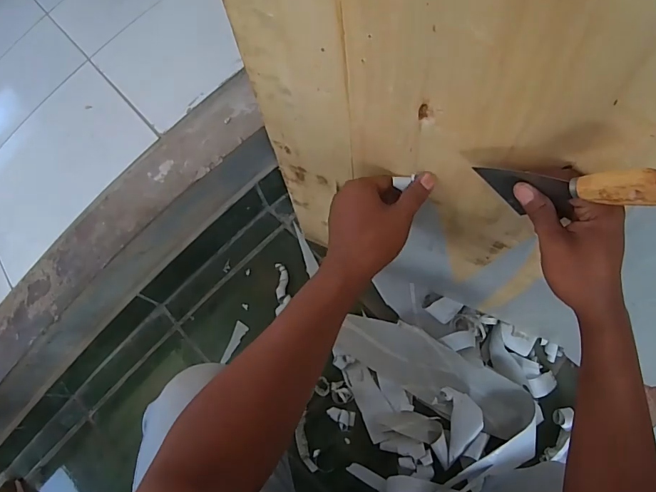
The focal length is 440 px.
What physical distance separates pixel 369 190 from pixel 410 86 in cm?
12.4

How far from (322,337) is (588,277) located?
0.790 ft

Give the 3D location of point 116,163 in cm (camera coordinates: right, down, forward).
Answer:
(-38.0, -15.6, 72.5)

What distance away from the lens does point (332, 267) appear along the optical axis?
40.5 cm

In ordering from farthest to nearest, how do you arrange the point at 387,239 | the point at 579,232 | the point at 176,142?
the point at 176,142 > the point at 387,239 > the point at 579,232

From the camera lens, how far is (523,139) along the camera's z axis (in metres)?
0.328

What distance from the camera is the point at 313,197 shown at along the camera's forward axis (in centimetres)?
64.7

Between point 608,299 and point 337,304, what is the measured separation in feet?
0.796

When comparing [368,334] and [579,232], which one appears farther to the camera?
[368,334]

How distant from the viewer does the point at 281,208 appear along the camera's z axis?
0.940 metres

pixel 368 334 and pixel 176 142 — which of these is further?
pixel 368 334

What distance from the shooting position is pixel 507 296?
660 millimetres

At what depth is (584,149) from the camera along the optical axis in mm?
303

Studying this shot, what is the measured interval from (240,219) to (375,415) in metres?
0.468

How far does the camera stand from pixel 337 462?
747 mm

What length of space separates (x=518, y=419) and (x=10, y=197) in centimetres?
109.7

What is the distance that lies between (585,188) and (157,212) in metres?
0.626

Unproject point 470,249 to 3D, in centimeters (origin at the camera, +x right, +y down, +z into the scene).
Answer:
(19.1, 0.3, 56.8)

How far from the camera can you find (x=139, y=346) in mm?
861

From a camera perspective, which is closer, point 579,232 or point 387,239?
point 579,232

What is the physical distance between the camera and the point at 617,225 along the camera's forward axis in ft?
0.980

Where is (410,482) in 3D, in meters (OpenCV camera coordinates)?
(0.153, 0.424, 0.703)

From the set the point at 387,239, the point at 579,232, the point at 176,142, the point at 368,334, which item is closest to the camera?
the point at 579,232
